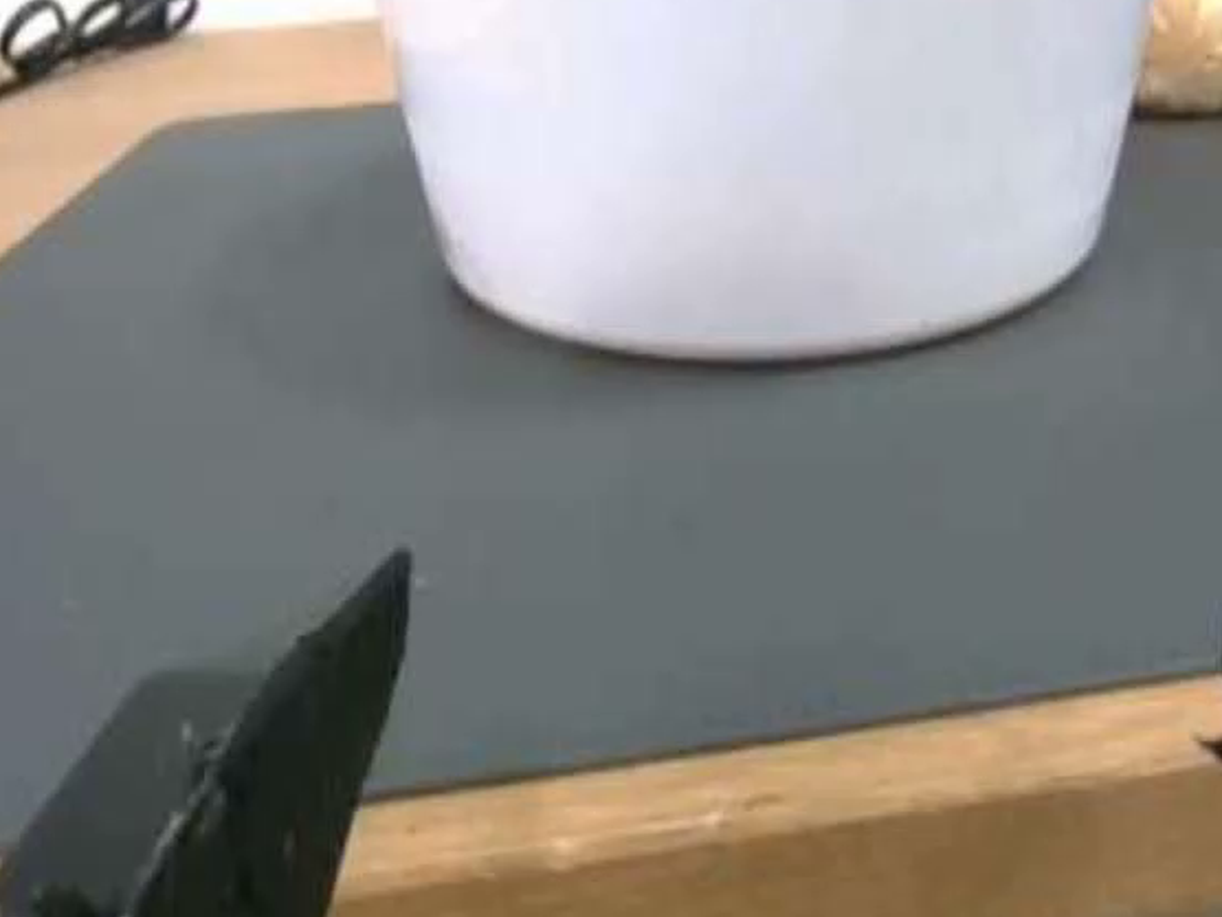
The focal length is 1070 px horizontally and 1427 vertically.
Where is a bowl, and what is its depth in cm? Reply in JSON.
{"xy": [776, 69], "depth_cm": 21.1}
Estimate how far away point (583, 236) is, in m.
0.238
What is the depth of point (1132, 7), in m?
0.241
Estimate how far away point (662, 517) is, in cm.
20.3
